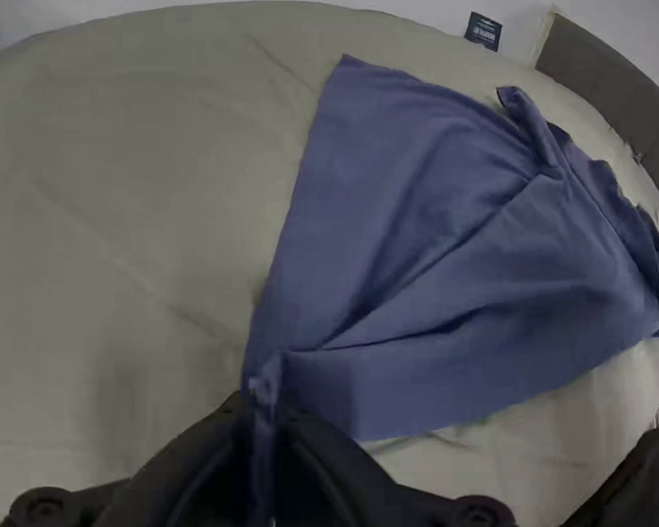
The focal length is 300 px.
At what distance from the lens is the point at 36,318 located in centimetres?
10.1

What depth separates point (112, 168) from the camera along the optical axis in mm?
161

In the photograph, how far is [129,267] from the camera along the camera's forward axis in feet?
0.43

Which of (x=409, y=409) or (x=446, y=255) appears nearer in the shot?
(x=409, y=409)

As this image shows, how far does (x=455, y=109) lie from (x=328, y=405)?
0.32 metres

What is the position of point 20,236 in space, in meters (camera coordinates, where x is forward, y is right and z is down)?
(0.119, -0.194, -0.020)

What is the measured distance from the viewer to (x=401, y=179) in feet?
0.67

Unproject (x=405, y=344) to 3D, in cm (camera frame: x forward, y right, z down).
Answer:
(14.8, 4.0, 4.0)

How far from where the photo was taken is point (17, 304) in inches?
3.94

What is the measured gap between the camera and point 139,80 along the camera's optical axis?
233 mm

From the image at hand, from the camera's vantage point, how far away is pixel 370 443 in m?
0.13

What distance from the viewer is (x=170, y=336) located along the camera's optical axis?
127mm

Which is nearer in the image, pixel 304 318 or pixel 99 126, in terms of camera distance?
pixel 304 318

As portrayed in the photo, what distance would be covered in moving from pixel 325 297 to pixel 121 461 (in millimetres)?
131

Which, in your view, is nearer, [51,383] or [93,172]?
[51,383]

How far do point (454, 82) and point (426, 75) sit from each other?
53 mm

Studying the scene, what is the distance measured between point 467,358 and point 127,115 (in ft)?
1.01

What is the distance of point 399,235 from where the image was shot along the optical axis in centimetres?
18.5

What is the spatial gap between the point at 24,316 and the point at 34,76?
18.10 inches

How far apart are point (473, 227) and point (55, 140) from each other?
0.34 m

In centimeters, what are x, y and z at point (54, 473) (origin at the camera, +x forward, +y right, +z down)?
(7.4, -12.3, 10.3)
